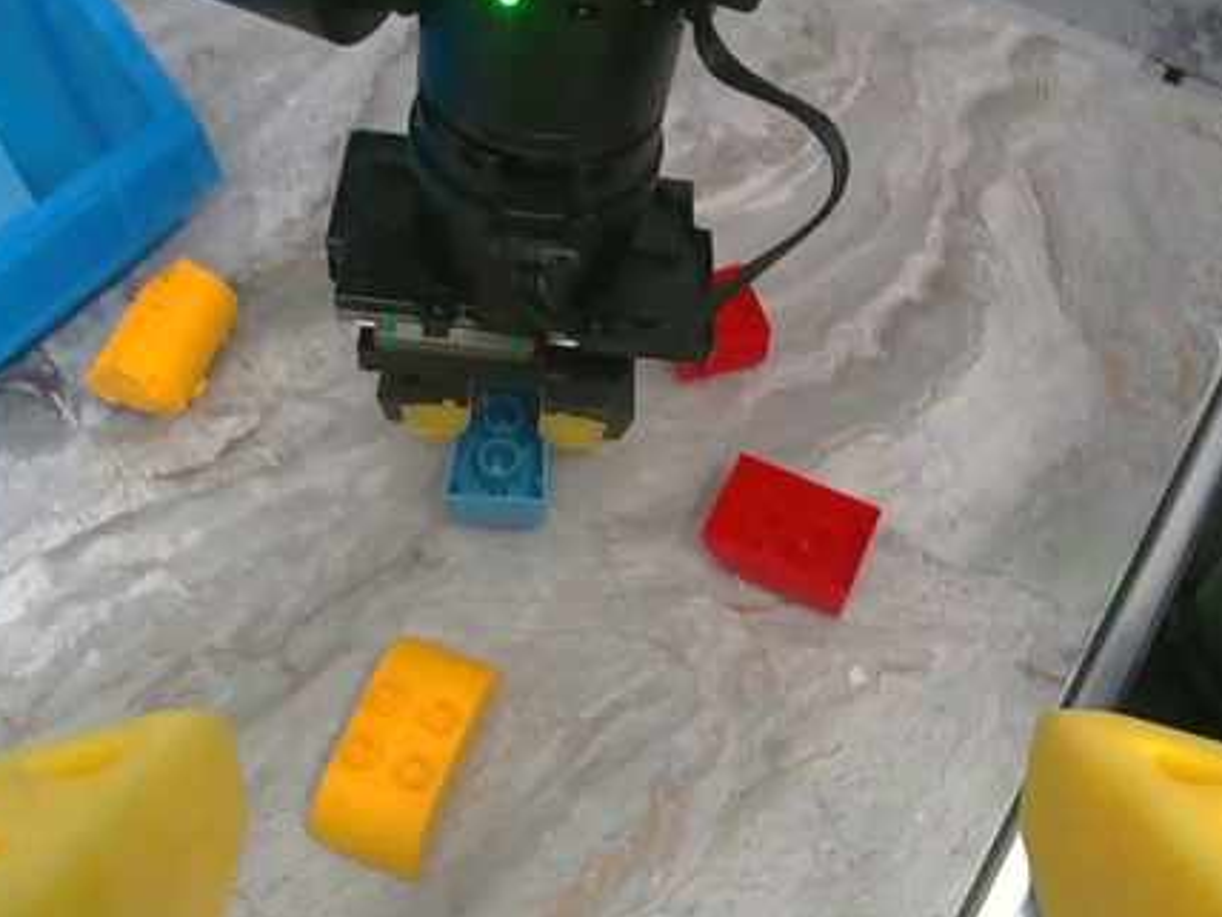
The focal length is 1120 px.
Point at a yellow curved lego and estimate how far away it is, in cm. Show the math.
Location: (404, 747)
Edge pixels: (356, 858), (446, 648)
Size in the image = √((446 − 356)² + (858 − 648)²) = 228 px
True size ≈ 6.1 cm
Distance from the camera = focal length × true size / size in the image = 1120 × 6.1 / 228 = 30.0 cm
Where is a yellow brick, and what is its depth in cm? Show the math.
Location: (164, 338)
Edge pixels: (129, 408), (214, 272)
Size in the image = √((214 − 129)² + (408 − 272)²) = 160 px
True size ≈ 5.5 cm
Distance from the camera = focal length × true size / size in the image = 1120 × 5.5 / 160 = 38.5 cm
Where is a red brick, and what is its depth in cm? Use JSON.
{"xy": [792, 527], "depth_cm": 34.2}
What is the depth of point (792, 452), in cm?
38.4
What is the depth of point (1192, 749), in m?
0.081
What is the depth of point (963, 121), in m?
0.477
